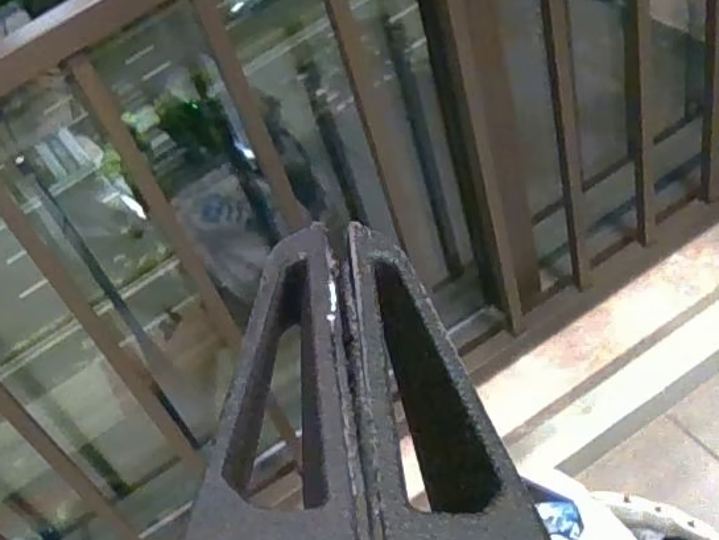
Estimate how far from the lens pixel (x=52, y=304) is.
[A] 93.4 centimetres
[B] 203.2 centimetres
[A] 93.4 centimetres
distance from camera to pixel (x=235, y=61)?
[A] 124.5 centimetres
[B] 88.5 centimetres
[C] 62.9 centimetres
[B] 88.5 centimetres
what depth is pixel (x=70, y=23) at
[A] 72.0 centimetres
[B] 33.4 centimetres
[A] 72.0 centimetres
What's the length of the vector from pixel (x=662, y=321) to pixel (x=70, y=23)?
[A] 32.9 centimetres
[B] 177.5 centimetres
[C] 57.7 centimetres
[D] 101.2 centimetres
[D] 101.2 centimetres
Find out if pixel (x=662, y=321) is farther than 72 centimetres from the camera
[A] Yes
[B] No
[A] Yes
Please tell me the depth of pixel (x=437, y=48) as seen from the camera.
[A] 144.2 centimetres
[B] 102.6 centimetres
[B] 102.6 centimetres
